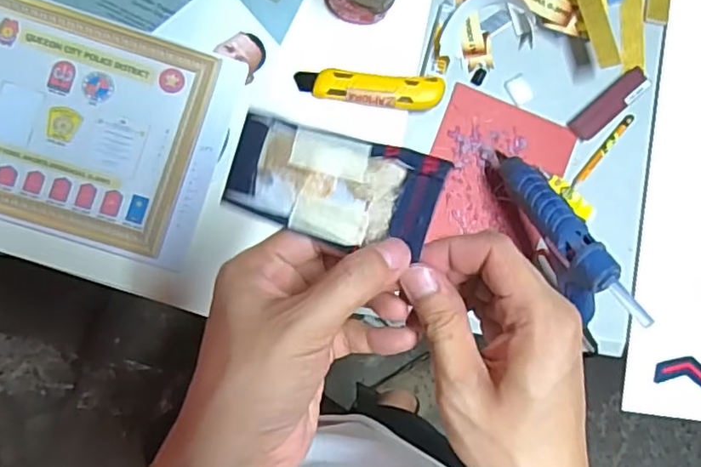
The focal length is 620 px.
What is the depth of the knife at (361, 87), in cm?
61.5
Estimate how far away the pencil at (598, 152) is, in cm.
64.6
